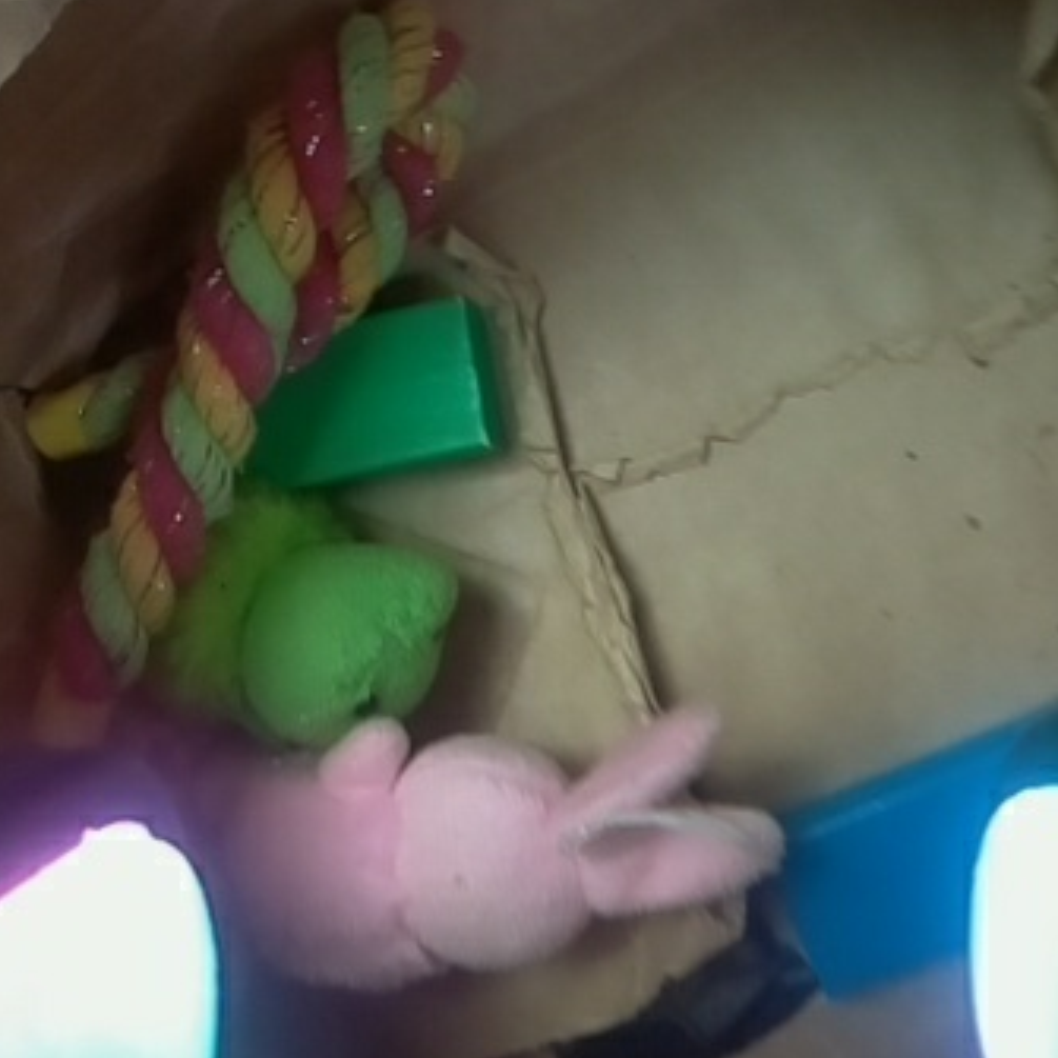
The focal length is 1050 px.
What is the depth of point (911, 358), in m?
0.198
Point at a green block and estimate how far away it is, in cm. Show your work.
Pixel: (393, 396)
Endpoints: (353, 327), (383, 476)
Apparent size = sqrt((383 - 353)**2 + (476 - 327)**2) = 152 px
Physical size ~ 2.9 cm
Depth = focal length * physical size / apparent size = 1050 * 2.9 / 152 = 20.0 cm
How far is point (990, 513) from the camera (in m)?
0.191
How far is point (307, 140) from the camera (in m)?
0.168
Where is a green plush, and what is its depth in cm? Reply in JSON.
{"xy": [320, 626], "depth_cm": 17.6}
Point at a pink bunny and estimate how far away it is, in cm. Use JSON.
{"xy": [478, 838], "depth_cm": 16.2}
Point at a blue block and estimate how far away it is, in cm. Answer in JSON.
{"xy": [889, 866], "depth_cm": 18.1}
